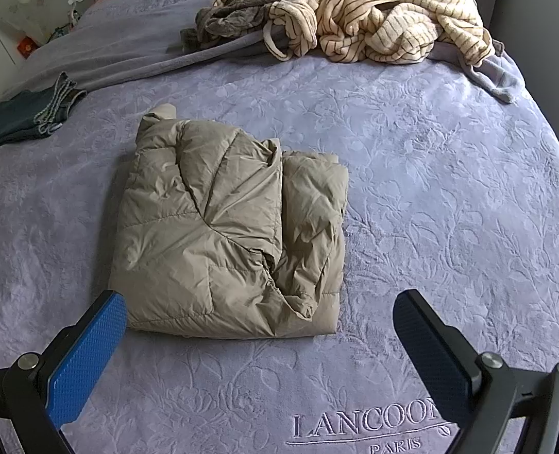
Query: Using depth, how far is point 382,445 from the point at 232,233 (mm)? No need to be exact.
Result: around 307 mm
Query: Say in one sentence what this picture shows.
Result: A folded khaki garment lies on a grey-lavender embossed cover between two blue-padded gripper fingers, with more fabric along the far edge.
Query: From where this photo was taken, how far away is the point at 232,233 (mm)? No need to be exact.
Result: around 360 mm
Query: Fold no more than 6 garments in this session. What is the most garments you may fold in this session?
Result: You may fold at most 6 garments.
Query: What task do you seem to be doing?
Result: Folding or handling clothes
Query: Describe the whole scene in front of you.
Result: A folded khaki garment with a puffy, wrinkled look lies on a grey-lavender surface embossed with patterns and the words 'LANCOCO PARIS' or similar. Behind it are a bunched cream-and-tan striped fabric, some grey cloth and a dark green folded cloth at the left. Your two gripper fingers, with blue pads visible on the left one, reach in from the lower corners.
